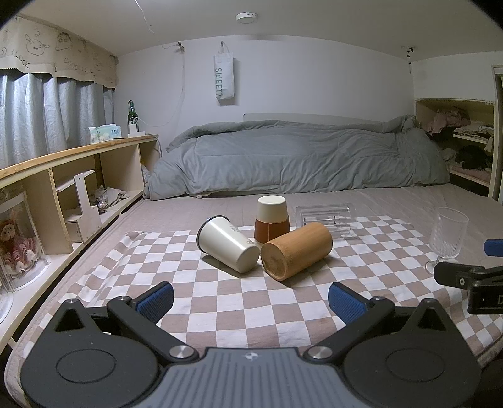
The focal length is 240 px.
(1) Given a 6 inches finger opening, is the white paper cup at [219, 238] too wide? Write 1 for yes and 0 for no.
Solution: 0
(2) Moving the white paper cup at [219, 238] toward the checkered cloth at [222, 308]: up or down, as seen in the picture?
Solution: down
